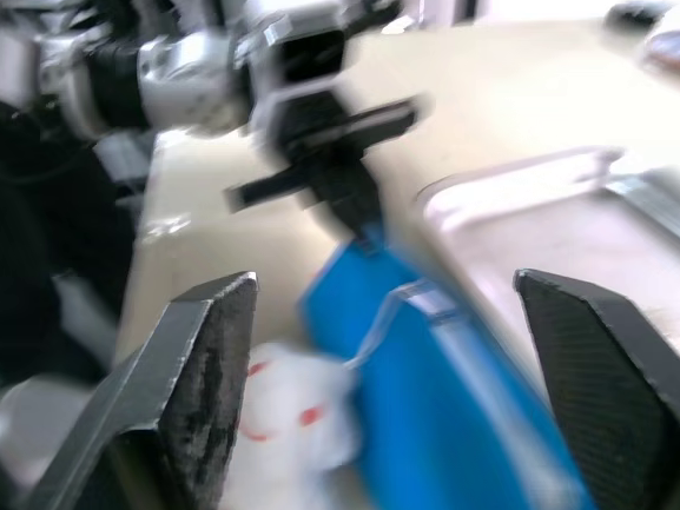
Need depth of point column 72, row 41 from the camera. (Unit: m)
Roughly 0.299 m from the viewpoint.
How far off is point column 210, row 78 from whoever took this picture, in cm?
Close to 30.0 cm.
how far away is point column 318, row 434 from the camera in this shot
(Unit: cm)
About 18.1 cm from the camera.
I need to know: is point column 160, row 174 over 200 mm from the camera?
Yep.
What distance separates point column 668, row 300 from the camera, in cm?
Estimated at 27.8 cm.
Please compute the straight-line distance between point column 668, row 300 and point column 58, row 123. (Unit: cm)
Approximately 40.8 cm.
